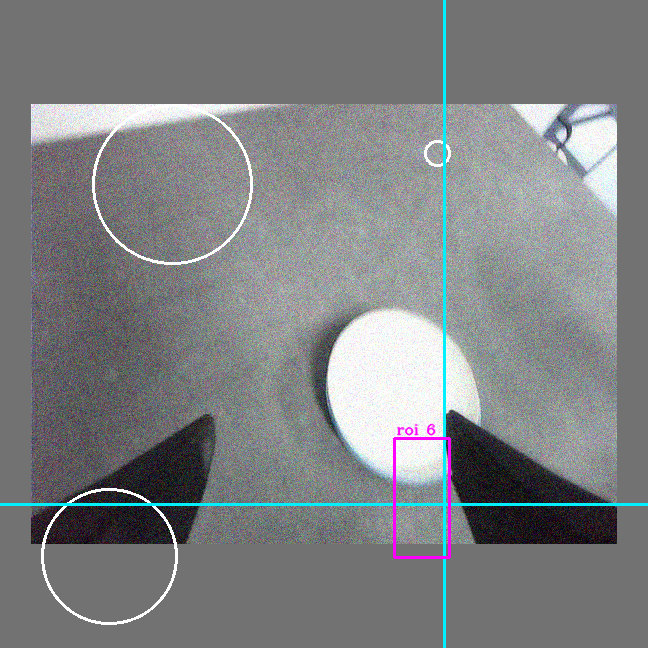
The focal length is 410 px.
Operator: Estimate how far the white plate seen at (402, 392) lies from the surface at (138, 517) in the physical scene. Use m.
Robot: 0.459 m
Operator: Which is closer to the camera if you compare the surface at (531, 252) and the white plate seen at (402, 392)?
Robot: the white plate seen at (402, 392)
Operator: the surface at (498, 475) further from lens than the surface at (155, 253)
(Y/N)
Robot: N
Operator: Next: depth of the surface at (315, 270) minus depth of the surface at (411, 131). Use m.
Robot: -0.208 m
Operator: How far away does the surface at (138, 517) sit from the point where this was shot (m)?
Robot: 0.083 m
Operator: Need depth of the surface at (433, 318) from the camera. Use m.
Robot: 0.596 m
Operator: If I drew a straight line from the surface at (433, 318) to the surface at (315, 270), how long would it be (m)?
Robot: 0.183 m
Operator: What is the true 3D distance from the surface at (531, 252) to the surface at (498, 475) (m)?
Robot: 0.724 m
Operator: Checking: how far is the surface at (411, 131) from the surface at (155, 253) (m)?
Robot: 0.529 m
